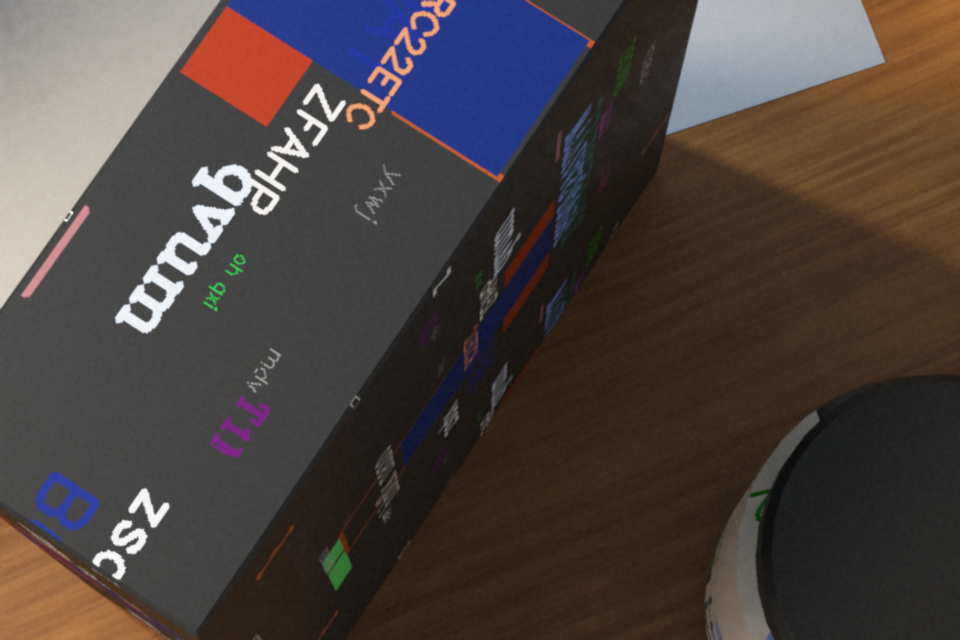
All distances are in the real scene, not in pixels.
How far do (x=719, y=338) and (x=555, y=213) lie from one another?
135 mm

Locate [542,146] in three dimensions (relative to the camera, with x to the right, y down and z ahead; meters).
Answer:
(0.011, -0.030, 0.445)

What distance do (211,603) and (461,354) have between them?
0.355 ft

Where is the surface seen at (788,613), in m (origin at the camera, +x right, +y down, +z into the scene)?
(0.062, 0.059, 0.519)

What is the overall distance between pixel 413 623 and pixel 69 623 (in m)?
0.08

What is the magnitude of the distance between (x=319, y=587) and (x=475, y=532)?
4.51 inches

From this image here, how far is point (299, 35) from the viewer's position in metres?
0.44

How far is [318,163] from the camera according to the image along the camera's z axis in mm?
431

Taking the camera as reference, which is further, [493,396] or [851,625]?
[493,396]

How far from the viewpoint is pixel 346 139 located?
43.2cm

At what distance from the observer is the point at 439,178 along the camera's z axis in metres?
0.43

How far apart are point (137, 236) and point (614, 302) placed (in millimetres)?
231

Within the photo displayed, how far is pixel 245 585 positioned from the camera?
428mm

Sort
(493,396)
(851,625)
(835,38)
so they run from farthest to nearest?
(835,38), (493,396), (851,625)

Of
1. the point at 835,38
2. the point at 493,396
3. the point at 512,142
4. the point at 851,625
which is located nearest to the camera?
the point at 512,142

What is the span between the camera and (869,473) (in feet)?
1.72

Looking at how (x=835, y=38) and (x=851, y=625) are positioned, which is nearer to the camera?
(x=851, y=625)

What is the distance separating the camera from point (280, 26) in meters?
0.44

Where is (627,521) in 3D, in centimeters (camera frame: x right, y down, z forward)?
(3.6, 4.9, 62.9)

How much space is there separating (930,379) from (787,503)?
4.0cm

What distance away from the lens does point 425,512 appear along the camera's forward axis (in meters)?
0.62

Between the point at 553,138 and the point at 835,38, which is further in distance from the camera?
the point at 835,38

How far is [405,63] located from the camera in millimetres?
435
